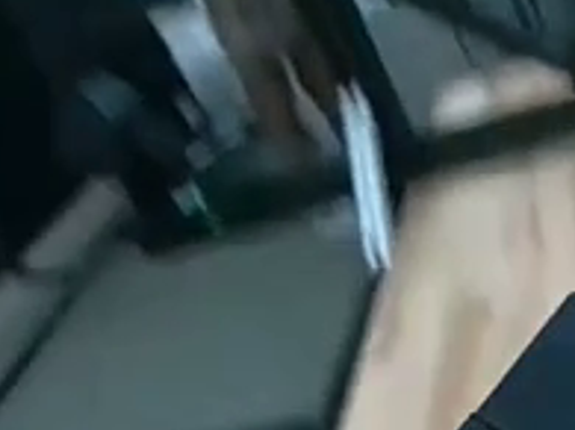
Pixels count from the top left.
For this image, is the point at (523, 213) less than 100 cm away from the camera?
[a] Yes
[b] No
a
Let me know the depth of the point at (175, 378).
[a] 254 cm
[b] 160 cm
a
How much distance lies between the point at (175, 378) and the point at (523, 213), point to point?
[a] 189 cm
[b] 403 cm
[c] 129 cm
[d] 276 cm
a
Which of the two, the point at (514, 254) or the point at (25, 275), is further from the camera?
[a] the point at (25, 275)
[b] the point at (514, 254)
a
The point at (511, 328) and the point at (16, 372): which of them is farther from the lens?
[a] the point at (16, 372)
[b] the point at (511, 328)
a
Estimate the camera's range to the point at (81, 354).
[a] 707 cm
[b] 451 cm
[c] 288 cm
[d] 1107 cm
c
